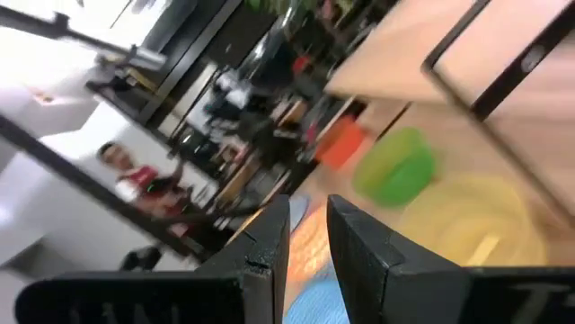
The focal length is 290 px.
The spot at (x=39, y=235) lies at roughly 329cm from the camera.
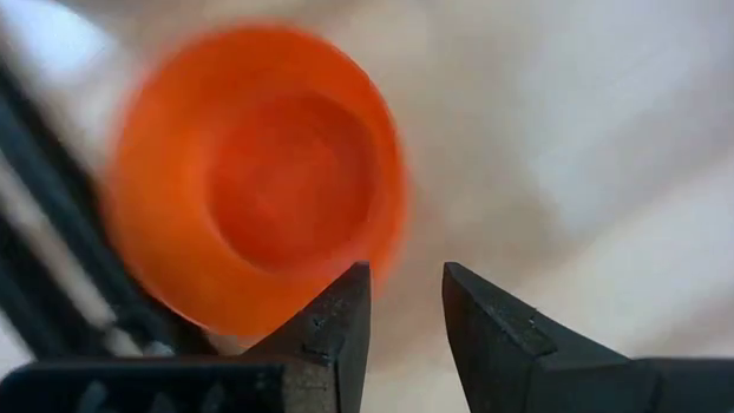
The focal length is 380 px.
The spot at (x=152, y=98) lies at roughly 16cm from the camera.
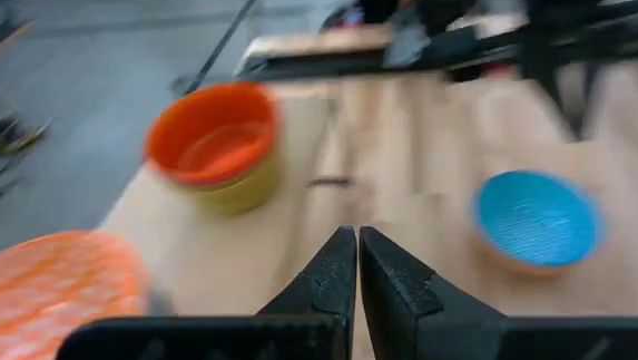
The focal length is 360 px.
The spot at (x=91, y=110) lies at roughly 231cm from the camera.
